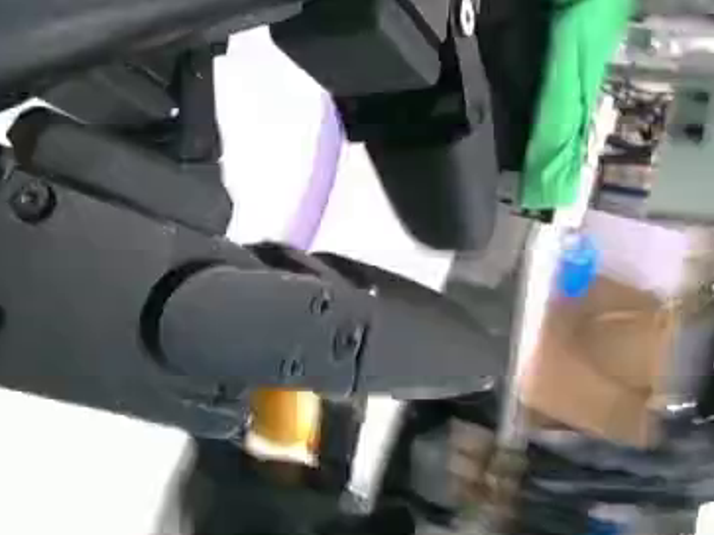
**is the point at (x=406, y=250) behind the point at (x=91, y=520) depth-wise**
yes

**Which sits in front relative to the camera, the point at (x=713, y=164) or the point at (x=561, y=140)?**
the point at (x=561, y=140)

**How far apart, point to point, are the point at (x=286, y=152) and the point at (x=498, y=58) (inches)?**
about 22.4 inches

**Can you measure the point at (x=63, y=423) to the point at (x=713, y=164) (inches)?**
about 51.4 inches

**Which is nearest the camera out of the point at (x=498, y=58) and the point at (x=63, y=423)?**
the point at (x=63, y=423)

